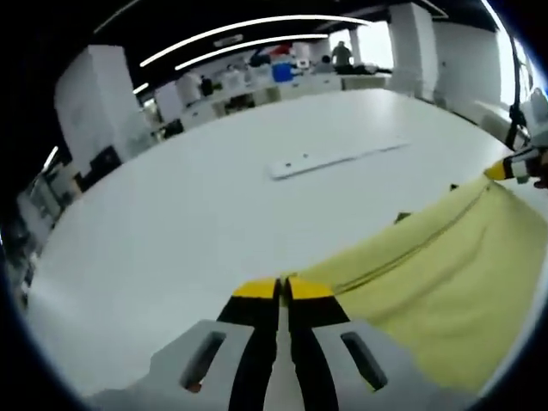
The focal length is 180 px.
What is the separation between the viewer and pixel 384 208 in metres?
0.17

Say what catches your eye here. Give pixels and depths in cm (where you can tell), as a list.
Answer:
- white table (196,214): 24.1 cm
- pale yellow garment (428,291)
- long white strip (334,158): 26.8 cm

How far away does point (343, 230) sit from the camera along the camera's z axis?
0.17 m

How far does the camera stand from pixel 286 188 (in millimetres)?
239

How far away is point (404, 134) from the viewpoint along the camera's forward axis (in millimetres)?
293

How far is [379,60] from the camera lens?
315.5 centimetres

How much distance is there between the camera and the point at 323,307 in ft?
0.25

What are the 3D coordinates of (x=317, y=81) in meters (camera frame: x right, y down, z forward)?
(0.500, -1.476, 1.769)

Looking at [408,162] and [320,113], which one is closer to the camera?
[408,162]

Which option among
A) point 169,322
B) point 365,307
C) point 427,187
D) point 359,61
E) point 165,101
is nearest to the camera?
point 365,307

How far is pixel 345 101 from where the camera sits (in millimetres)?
565

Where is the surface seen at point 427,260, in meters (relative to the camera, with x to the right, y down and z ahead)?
(0.130, 0.048, 0.110)

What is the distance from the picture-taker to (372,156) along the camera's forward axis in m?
0.25

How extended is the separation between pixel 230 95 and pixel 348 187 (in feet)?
6.68

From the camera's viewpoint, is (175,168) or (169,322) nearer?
(169,322)

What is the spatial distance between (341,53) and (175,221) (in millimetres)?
4499

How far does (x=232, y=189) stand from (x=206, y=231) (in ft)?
0.27

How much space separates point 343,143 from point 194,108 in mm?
1996
